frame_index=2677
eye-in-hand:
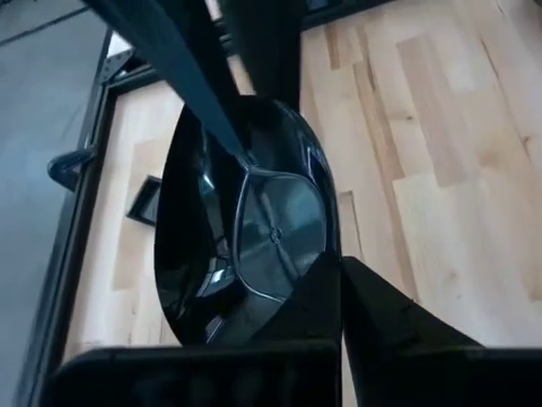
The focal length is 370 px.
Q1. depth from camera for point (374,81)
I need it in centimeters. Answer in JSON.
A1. {"answer_cm": 44.3}

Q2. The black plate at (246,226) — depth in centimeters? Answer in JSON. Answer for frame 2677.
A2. {"answer_cm": 14.1}

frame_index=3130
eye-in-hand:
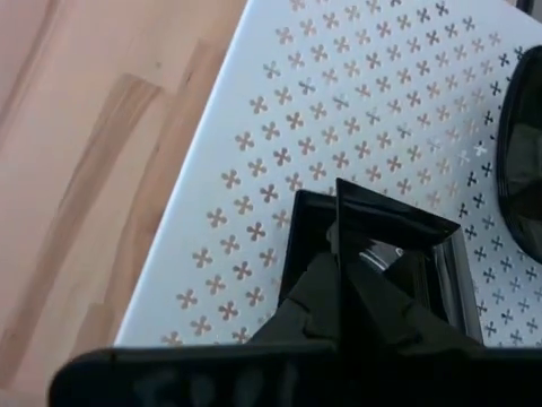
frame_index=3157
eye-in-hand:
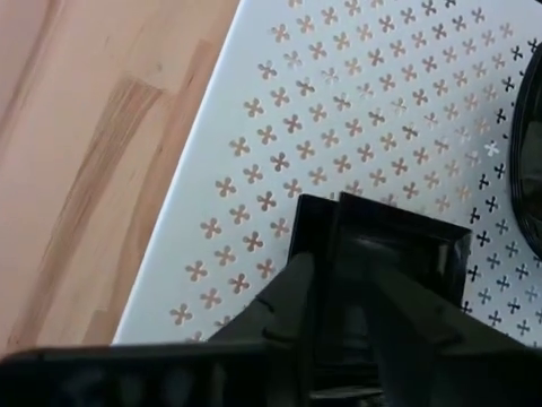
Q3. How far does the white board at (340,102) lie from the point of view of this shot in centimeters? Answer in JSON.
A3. {"answer_cm": 14.5}

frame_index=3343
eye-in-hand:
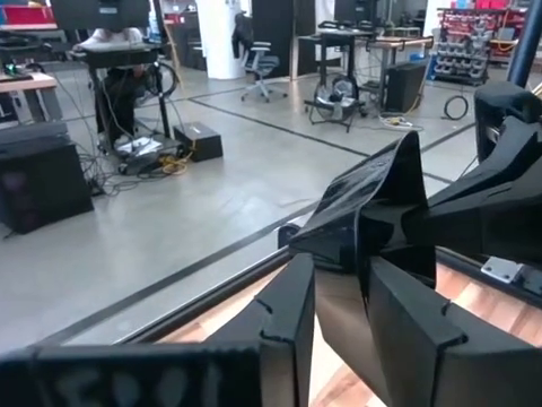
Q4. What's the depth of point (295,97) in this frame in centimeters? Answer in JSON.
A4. {"answer_cm": 519.2}

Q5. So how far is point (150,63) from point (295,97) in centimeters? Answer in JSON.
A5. {"answer_cm": 238.4}

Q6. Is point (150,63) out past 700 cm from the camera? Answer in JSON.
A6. {"answer": false}

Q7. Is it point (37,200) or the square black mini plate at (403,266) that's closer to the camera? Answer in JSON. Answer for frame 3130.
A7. {"answer": "square black mini plate at (403,266)"}

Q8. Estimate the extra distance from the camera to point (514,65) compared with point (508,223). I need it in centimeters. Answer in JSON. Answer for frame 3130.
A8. {"answer_cm": 2.6}

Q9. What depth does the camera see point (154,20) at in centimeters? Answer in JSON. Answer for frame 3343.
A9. {"answer_cm": 339.8}

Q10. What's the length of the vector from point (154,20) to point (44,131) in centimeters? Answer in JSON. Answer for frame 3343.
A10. {"answer_cm": 149.0}

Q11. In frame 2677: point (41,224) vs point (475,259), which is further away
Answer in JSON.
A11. {"answer": "point (41,224)"}

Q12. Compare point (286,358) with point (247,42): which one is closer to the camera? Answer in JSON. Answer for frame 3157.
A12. {"answer": "point (286,358)"}

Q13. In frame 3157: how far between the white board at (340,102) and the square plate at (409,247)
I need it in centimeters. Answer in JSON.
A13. {"answer_cm": 6.3}

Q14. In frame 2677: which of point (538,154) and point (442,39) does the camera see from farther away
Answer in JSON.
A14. {"answer": "point (442,39)"}

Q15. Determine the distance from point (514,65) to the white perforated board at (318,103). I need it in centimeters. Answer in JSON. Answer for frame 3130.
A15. {"answer_cm": 10.8}

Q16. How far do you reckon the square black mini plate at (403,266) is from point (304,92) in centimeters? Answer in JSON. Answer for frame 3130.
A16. {"answer_cm": 8.0}

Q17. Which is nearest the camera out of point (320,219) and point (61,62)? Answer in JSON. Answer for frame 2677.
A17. {"answer": "point (320,219)"}

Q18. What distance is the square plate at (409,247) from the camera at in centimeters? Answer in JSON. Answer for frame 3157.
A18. {"answer_cm": 12.3}

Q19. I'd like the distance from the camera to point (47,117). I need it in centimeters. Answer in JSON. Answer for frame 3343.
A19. {"answer_cm": 283.4}

